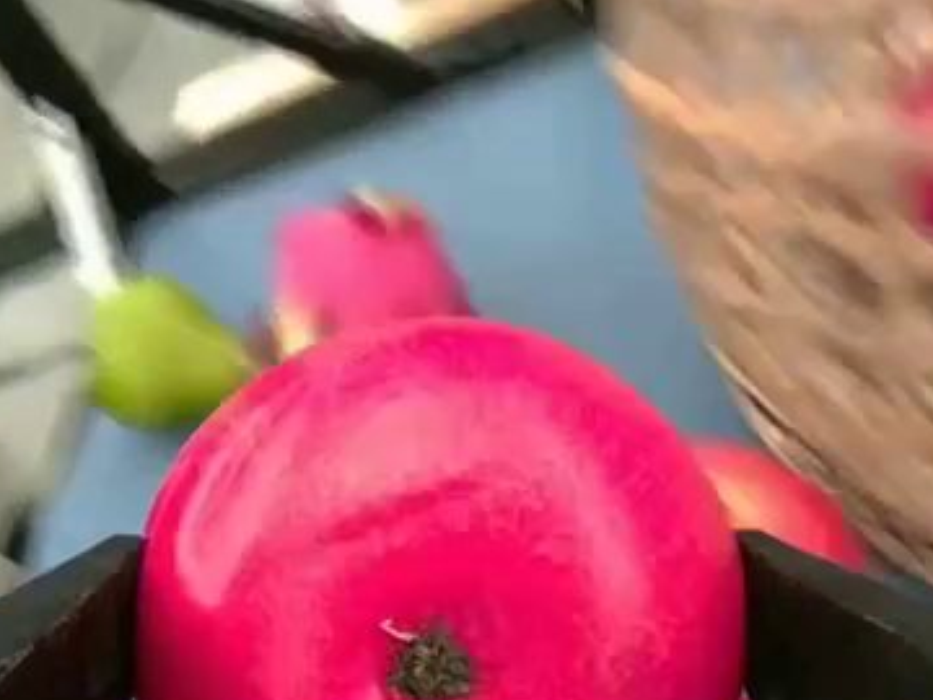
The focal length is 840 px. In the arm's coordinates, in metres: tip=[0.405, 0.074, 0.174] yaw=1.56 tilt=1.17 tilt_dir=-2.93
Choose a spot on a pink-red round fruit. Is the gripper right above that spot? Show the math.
Pink-red round fruit: pixel (439, 597)
Going straight down, the gripper lands at: (429, 563)
Error right in the picture: about 0.007 m
Error up in the picture: about -0.017 m
Picture right, in the arm's axes = (cos(yaw), sin(yaw)) = (cos(1.56), sin(1.56)) = (0.011, 1.000)
Picture up, in the arm's axes = (-sin(yaw), cos(yaw)) = (-1.000, 0.011)
Move = error right * picture right + error up * picture up = 0.007 * (0.011, 1.000) + (-0.017) * (-1.000, 0.011) = (0.017, 0.007) m
Target = tip + move = (0.405, 0.074) + (0.017, 0.007) = (0.422, 0.081) m
Length of the move = sqrt(0.017^2 + 0.007^2) = 0.018 m
Lined up (within 0.02 m)? 0.018 < 0.02, so yes
